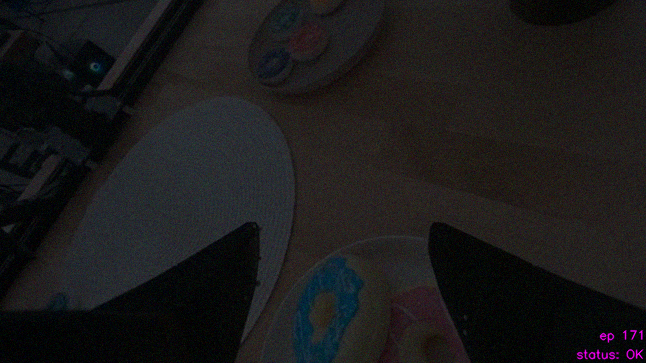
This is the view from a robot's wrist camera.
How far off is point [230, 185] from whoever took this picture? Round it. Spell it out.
Thirty-seven centimetres
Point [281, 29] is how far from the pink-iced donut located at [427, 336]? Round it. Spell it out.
Thirty-nine centimetres
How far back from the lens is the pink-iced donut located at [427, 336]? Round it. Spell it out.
Twenty centimetres
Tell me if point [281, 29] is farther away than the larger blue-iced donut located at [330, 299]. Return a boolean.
True
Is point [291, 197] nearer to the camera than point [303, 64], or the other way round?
Point [291, 197]
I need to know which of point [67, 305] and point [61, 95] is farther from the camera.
Point [61, 95]
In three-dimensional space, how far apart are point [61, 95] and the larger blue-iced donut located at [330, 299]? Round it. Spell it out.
Fifty-three centimetres
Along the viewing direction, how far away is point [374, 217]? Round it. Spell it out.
Twenty-eight centimetres
